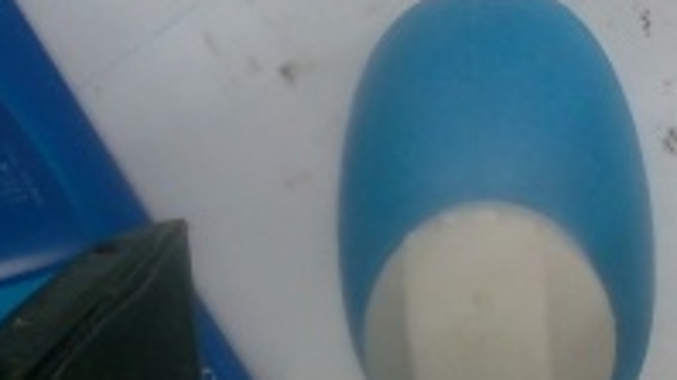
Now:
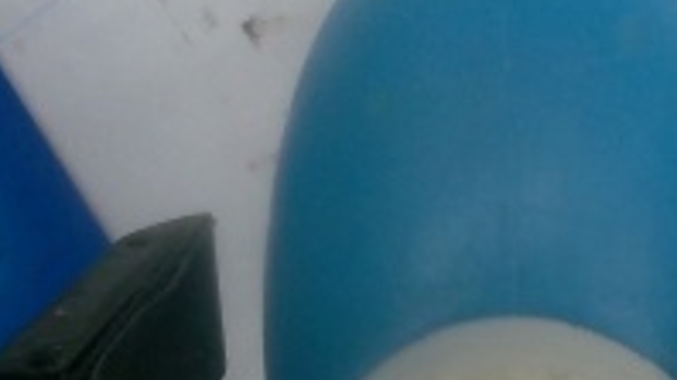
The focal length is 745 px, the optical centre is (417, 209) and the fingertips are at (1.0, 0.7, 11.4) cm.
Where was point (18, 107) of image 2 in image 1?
[97, 140]
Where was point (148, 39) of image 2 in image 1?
[203, 82]
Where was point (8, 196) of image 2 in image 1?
[95, 209]
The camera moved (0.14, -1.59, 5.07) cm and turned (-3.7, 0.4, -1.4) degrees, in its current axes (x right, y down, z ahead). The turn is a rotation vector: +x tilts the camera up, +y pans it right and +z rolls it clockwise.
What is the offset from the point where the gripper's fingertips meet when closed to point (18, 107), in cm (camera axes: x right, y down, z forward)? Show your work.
In image 1: (97, 140)
Lens distortion: small
With the camera's turn undone = (97, 140) rotated by (3.7, -0.4, 1.4) degrees = (90, 83)
Disparity in x = 90 - 18 = 72 px
Pixels from centre = 90 - 417 = -327 px
Depth = (focal length * move right - pixels from centre * move ahead) / disparity = (745 * 0.14 - (-327) * 5.07) / 72 = (104.3 - (-1657.89)) / 72 = 1762.19 / 72 = 24.5 cm
Right of the camera = (x - centre x) * depth / focal length = (18 - 417) * 24.5 / 745 = -13.1 cm
Down from the camera = (y - centre y) * depth / focal length = (107 - 209) * 24.5 / 745 = -3.4 cm
Offset = (right, down, depth) - fingertips = (-13.1, -3.4, 24.5) - (1.0, 0.7, 11.4) = (-14.1, -4.1, 13.1) cm
If I closed now, would that point be between the fingertips? no
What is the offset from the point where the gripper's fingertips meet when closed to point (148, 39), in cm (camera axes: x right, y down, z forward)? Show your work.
In image 1: (203, 82)
Lens distortion: small
With the camera's turn undone = (203, 82) rotated by (3.7, -0.4, 1.4) degrees = (198, 26)
Disparity in x = 198 - 148 = 50 px
Pixels from centre = 198 - 417 = -219 px
Depth = (focal length * move right - pixels from centre * move ahead) / disparity = (745 * 0.14 - (-219) * 5.07) / 50 = (104.3 - (-1110.33)) / 50 = 1214.63 / 50 = 24.3 cm
Right of the camera = (x - centre x) * depth / focal length = (148 - 417) * 24.3 / 745 = -8.8 cm
Down from the camera = (y - centre y) * depth / focal length = (39 - 209) * 24.3 / 745 = -5.5 cm
Offset = (right, down, depth) - fingertips = (-8.8, -5.5, 24.3) - (1.0, 0.7, 11.4) = (-9.8, -6.2, 12.9) cm
If I closed now, would that point be between the fingertips? no
